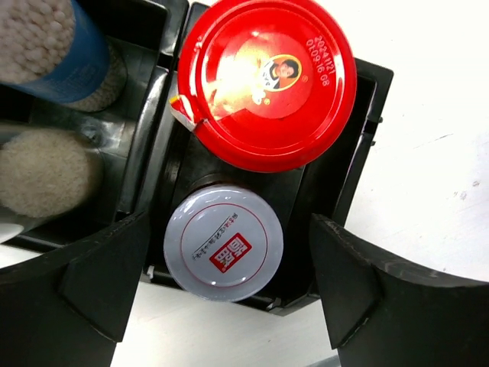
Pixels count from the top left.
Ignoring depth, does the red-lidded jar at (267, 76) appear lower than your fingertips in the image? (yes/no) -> No
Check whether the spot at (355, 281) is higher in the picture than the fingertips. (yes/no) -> No
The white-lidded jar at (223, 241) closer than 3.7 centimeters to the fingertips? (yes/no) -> Yes
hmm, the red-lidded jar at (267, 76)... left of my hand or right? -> right
